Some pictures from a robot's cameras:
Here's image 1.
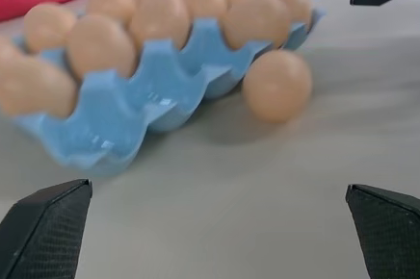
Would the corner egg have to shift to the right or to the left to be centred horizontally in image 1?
right

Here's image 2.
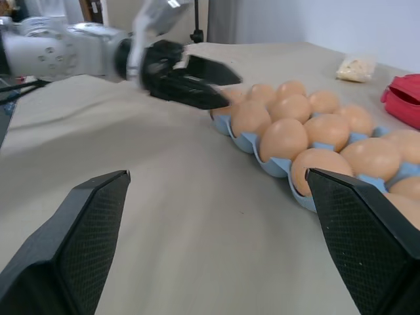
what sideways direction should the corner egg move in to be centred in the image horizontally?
left

